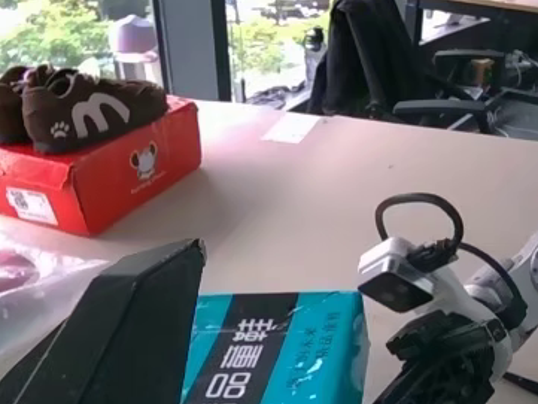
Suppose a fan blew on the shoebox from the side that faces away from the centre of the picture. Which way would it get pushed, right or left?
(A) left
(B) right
B

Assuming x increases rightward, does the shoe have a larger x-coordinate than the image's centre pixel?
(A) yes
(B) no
B

